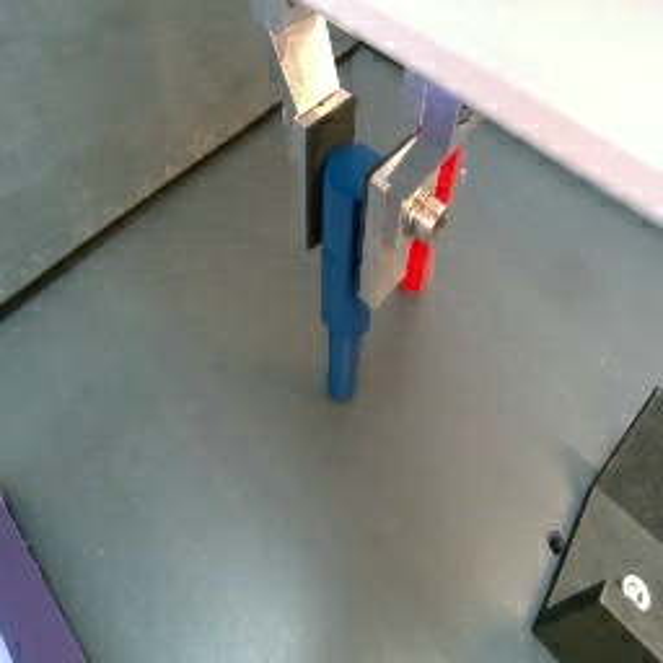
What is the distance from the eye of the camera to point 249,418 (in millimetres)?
200

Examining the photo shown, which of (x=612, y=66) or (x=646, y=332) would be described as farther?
(x=646, y=332)

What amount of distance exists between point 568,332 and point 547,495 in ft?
0.257

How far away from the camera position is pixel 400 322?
0.746 feet

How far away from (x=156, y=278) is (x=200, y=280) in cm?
2.7

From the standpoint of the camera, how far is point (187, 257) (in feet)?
0.816

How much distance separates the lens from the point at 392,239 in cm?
12.6

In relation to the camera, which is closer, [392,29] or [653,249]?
[392,29]

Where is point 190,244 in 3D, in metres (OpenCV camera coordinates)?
(-0.084, -0.042, 0.254)

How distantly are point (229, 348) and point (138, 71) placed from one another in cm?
15.3

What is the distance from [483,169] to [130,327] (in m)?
0.247

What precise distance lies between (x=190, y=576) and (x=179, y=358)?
84 mm

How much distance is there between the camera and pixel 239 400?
0.204 metres

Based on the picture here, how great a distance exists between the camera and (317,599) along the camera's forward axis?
0.536 ft

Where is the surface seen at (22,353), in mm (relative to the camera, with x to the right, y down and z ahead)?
(-163, 8, 216)

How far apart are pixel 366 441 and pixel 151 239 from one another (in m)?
0.166

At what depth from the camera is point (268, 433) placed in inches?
7.72

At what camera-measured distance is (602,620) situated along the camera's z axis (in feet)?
0.403

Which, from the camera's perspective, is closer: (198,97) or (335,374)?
(335,374)

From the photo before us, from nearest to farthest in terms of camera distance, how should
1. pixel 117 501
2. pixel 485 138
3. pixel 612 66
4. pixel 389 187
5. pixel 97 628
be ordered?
pixel 612 66, pixel 389 187, pixel 97 628, pixel 117 501, pixel 485 138

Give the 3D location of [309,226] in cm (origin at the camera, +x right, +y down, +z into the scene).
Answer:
(-0.5, -3.0, 15.1)

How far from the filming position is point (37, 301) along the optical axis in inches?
9.15

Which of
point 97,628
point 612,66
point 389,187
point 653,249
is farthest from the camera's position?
point 653,249
